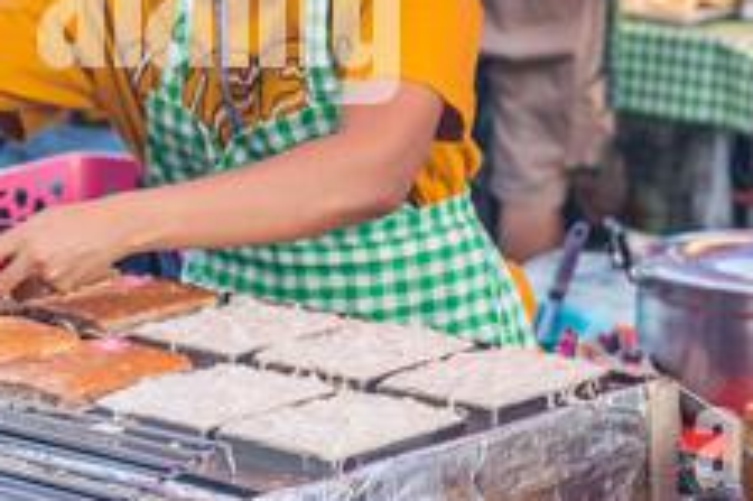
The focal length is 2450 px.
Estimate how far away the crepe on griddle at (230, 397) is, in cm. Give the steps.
Endpoints: (96, 404), (334, 391)
Physical span ≈ 21.5 cm
Apparent span = √((334 - 96)² + (404 - 391)²) = 238 px
Depth = focal length × physical span / apparent span = 2450 × 21.5 / 238 = 221.3 cm
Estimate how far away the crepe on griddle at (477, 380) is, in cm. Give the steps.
Endpoints: (398, 393), (590, 362)
Physical span ≈ 17.9 cm
Apparent span = √((590 - 398)² + (393 - 362)²) = 194 px
Depth = focal length × physical span / apparent span = 2450 × 17.9 / 194 = 226.1 cm
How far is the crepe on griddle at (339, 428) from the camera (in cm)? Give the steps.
Endpoints: (217, 434), (463, 417)
Physical span ≈ 21.1 cm
Apparent span = √((463 - 217)² + (434 - 417)²) = 247 px
Depth = focal length × physical span / apparent span = 2450 × 21.1 / 247 = 209.3 cm
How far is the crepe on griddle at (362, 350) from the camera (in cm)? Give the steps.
Endpoints: (251, 358), (472, 345)
Physical span ≈ 21.3 cm
Apparent span = √((472 - 251)² + (358 - 345)²) = 221 px
Depth = focal length × physical span / apparent span = 2450 × 21.3 / 221 = 236.1 cm
